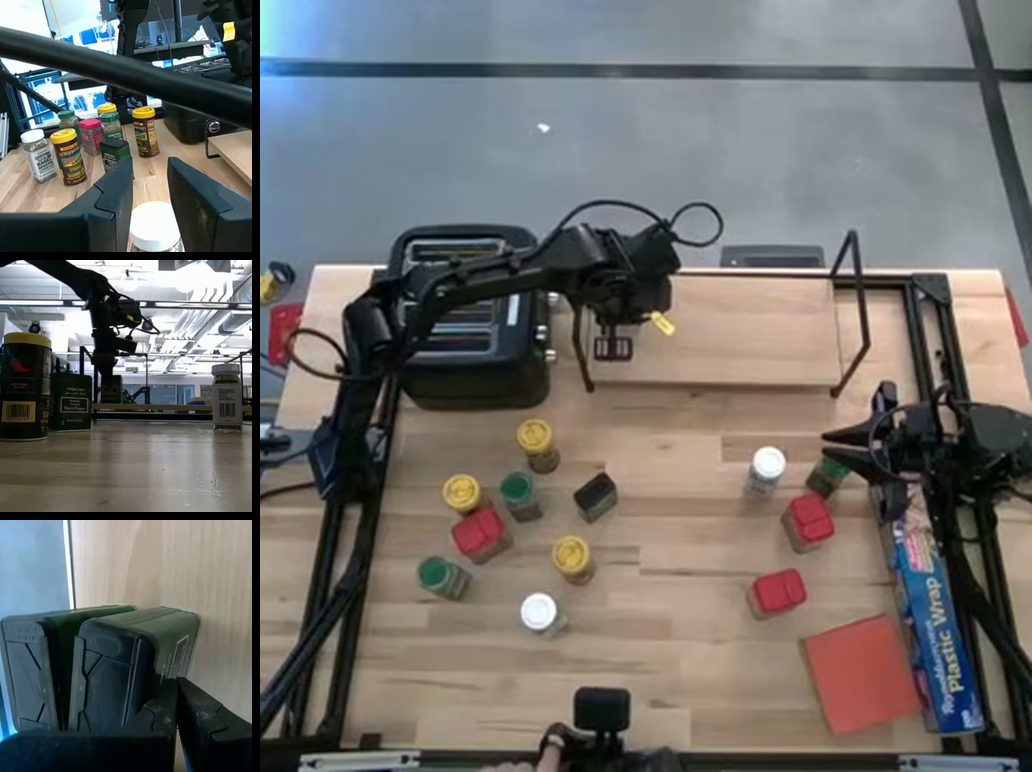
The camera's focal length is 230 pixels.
nearer item, the dark green square tin near x=133, y=670 vs the point at x=31, y=535 - the dark green square tin near x=133, y=670
the point at x=26, y=562 ↔ the dark green square tin near x=133, y=670 distance - 152.9 centimetres
the point at x=26, y=562 camera distance - 140.9 centimetres
farther from viewpoint the point at x=9, y=575 vs the point at x=59, y=628 - the point at x=9, y=575
the point at x=159, y=665 depth value - 9.1 centimetres
estimated depth of the point at x=192, y=585 - 13.9 centimetres
